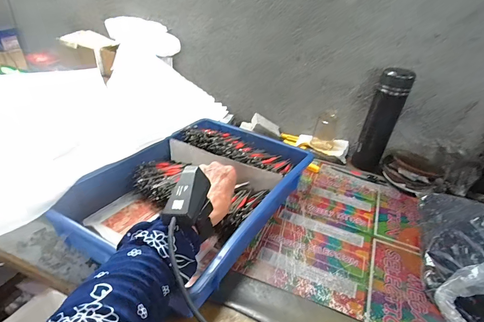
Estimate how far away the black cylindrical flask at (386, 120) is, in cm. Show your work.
Edges: (402, 68), (360, 170)
True size: about 25.6 cm
Size in the image = sqrt((402 - 360)^2 + (170 - 68)^2) = 110 px
Focal length: about 290 px
Distance = focal length * true size / size in the image = 290 * 25.6 / 110 = 67.5 cm
